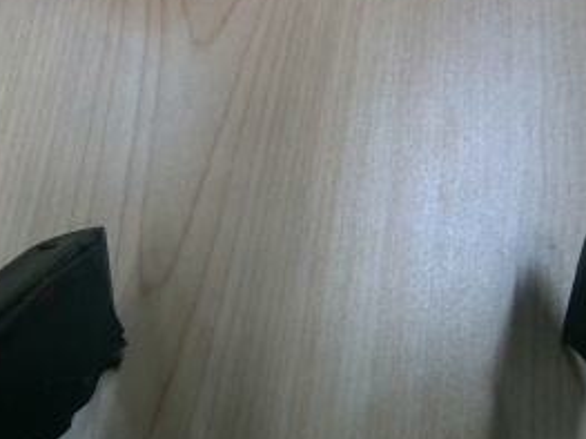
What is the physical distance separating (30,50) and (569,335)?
0.441 feet

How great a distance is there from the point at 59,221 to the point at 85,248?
32mm

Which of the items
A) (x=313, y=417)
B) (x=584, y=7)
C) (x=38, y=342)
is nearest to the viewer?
(x=38, y=342)

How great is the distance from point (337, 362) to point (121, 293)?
0.151 ft

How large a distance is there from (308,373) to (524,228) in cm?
5.5

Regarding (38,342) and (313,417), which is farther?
(313,417)

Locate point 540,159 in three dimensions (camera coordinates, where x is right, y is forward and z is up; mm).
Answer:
(55, 108, 13)

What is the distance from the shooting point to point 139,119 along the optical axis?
0.110m

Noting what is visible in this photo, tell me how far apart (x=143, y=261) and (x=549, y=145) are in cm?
9.3

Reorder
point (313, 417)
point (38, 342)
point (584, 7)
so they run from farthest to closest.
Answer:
point (584, 7)
point (313, 417)
point (38, 342)

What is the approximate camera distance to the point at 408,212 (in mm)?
104

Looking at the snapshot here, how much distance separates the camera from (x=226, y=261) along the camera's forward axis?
3.96 inches

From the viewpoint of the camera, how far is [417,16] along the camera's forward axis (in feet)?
0.389

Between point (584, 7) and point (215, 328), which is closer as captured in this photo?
point (215, 328)

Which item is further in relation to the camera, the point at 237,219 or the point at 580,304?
the point at 237,219

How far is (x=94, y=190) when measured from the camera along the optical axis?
105 mm

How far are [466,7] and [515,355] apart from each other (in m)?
0.083

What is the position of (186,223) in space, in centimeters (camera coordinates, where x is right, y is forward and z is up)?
(-2.3, 10.3, -0.1)

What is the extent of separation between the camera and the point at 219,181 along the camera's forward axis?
0.347ft

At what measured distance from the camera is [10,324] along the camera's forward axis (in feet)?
0.198

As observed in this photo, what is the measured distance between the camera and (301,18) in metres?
0.118

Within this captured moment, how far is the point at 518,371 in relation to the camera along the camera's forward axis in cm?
9.5

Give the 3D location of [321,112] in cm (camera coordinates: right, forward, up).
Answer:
(0.7, 11.1, 2.4)
